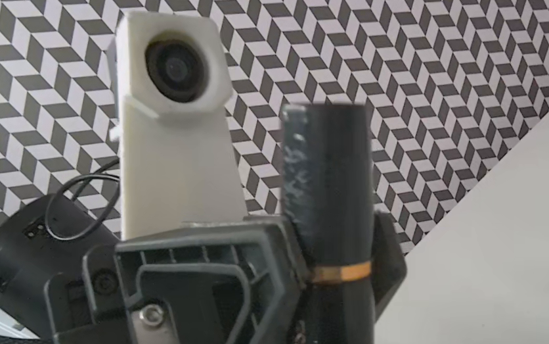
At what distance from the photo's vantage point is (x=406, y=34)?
64.6 centimetres

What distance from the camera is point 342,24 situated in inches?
24.91

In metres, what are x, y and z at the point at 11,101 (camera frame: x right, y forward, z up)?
(-0.301, 0.584, 0.069)

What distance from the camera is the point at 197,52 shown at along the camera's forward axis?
0.182m

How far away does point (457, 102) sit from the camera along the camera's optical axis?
0.662 m

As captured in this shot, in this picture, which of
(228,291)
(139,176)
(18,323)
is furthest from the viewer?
(18,323)

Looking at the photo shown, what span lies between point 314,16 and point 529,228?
375 millimetres

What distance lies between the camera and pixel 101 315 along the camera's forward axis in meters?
0.144

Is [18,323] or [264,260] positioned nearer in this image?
[264,260]

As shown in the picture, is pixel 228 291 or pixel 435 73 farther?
pixel 435 73

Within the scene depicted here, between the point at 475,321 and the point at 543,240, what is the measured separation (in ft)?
0.358

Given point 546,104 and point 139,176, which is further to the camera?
point 546,104

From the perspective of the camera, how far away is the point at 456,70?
65.9 cm

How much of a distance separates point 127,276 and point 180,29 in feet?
0.290

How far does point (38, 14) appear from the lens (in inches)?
22.83

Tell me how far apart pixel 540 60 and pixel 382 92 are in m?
0.267

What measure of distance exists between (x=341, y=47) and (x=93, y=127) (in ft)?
1.108

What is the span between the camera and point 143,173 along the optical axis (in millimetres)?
163

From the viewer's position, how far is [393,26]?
643 millimetres

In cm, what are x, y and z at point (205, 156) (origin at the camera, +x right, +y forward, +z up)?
(-2.5, 17.5, 0.4)

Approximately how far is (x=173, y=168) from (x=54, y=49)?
0.486m

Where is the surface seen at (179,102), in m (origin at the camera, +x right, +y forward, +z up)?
(-0.033, 0.173, 0.022)

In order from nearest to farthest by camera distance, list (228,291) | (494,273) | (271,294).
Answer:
(271,294), (228,291), (494,273)
